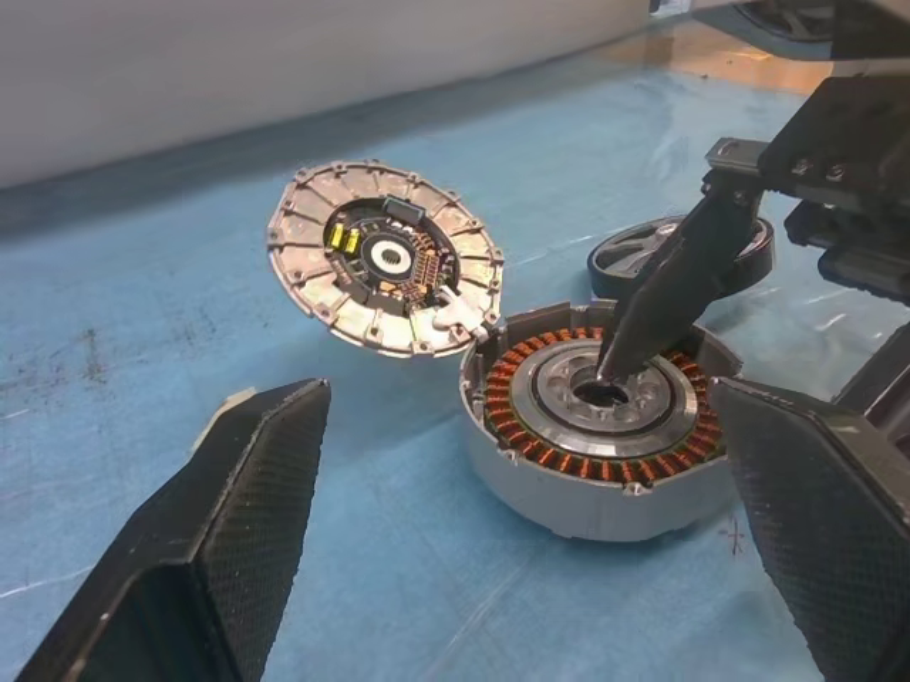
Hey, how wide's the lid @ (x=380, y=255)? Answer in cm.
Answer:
9.2 centimetres.
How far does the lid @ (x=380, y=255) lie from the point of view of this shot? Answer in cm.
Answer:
22.0 centimetres.
